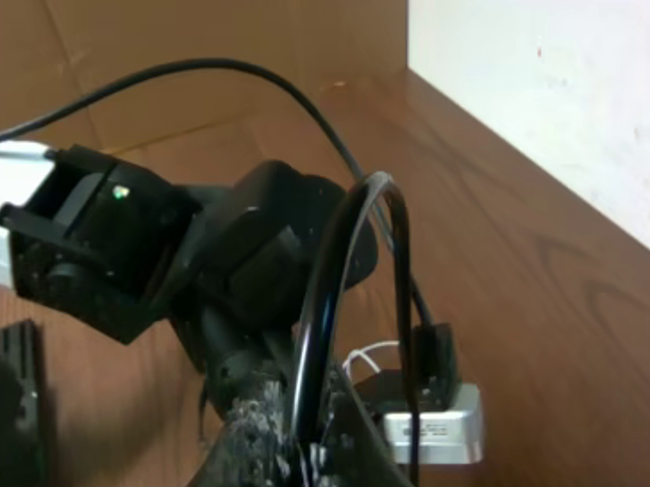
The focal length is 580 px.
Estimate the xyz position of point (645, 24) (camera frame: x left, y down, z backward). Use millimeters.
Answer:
(-344, -237, -631)

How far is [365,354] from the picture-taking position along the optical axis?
26.17 inches

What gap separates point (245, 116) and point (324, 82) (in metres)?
0.166

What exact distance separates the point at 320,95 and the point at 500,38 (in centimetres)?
36.5

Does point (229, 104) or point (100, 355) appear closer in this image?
point (100, 355)

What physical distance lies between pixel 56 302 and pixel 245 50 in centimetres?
82.1

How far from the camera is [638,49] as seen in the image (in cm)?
65.1

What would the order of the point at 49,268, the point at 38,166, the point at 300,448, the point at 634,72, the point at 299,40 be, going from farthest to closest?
the point at 299,40 → the point at 634,72 → the point at 38,166 → the point at 49,268 → the point at 300,448

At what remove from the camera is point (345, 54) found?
3.543 feet

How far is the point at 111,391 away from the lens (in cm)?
66.0

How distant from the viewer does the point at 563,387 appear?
0.616m

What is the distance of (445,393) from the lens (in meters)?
0.278

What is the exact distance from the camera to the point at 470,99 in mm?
987

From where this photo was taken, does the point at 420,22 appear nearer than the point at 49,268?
No

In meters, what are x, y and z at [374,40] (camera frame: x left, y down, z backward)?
(-0.092, -0.385, -1.083)

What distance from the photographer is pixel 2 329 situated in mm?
723

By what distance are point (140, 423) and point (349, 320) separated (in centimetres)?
26.3

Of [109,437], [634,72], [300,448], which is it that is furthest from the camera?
[634,72]

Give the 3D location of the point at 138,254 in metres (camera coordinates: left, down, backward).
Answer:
(0.093, 0.005, -0.284)

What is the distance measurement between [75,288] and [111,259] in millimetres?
21

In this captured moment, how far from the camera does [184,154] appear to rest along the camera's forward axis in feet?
3.292

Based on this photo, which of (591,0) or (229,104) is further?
(229,104)

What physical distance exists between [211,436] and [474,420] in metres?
0.403
